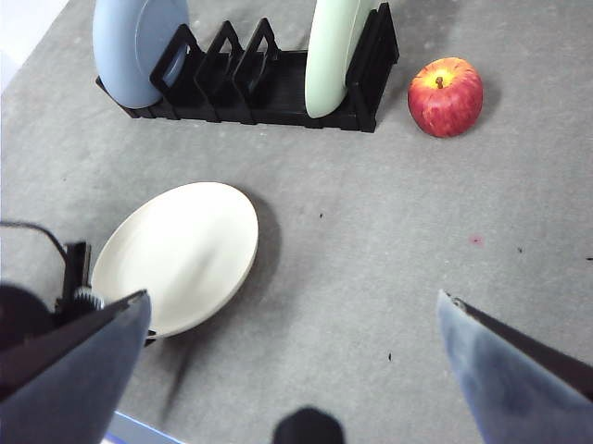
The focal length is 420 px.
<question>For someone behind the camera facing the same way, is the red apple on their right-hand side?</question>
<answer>Yes.</answer>
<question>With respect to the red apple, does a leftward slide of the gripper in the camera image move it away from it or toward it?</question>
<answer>Away from it.</answer>
